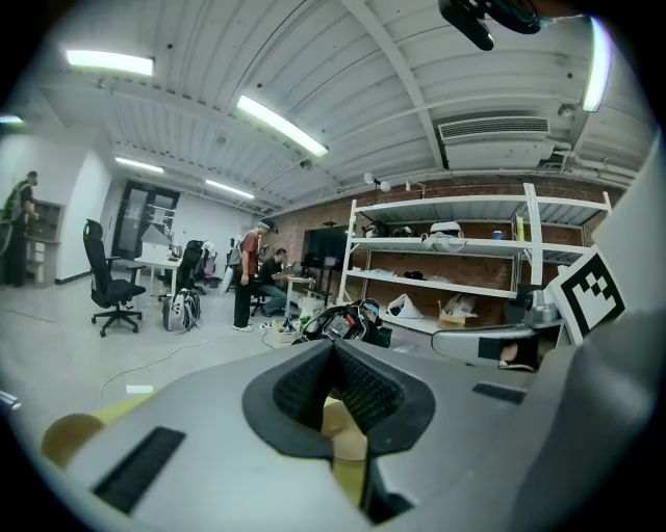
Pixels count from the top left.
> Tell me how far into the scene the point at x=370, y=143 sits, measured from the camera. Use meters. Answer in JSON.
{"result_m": 2.10}
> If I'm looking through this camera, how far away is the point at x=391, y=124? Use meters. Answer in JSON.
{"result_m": 1.63}
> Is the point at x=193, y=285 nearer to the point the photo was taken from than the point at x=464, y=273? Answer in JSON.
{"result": false}
